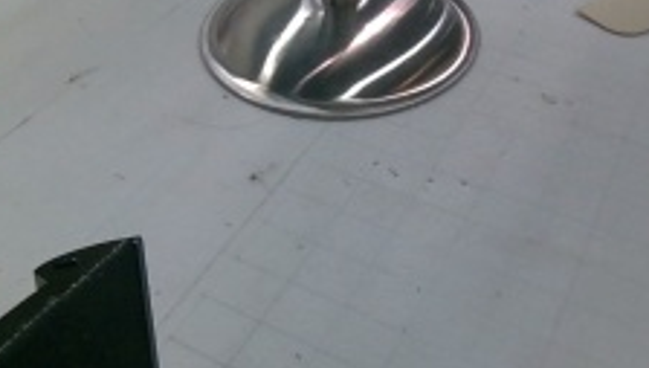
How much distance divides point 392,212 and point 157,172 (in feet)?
0.34

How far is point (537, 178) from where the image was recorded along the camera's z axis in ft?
0.87

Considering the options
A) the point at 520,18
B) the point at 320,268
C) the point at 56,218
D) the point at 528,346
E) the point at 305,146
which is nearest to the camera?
the point at 528,346

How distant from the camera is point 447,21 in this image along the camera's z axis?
0.34 meters

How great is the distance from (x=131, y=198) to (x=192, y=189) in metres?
0.02

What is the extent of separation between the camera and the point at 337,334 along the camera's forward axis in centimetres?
21.7

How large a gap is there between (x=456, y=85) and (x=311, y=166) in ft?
0.29

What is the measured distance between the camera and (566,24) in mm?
345

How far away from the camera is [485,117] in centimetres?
29.3

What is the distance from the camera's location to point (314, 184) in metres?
0.27

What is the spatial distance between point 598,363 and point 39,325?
18.4 cm

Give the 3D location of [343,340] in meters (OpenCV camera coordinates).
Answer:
(0.007, 0.054, 0.215)

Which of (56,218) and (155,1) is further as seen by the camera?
(155,1)

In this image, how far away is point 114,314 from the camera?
0.09 m

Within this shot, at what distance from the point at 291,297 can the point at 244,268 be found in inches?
0.89

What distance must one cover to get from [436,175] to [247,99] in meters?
0.10

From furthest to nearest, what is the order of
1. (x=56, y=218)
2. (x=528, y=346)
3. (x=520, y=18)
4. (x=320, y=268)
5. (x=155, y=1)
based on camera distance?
1. (x=155, y=1)
2. (x=520, y=18)
3. (x=56, y=218)
4. (x=320, y=268)
5. (x=528, y=346)

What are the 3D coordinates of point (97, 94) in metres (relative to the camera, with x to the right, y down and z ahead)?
(-0.108, -0.043, 0.319)

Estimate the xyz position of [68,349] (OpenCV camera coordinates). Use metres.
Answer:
(-0.031, 0.020, 0.079)

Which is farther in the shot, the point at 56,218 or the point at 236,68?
the point at 236,68

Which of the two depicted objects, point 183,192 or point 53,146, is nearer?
point 183,192

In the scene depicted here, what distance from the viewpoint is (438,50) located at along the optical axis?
1.065 ft

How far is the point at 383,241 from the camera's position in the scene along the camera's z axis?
24.5cm
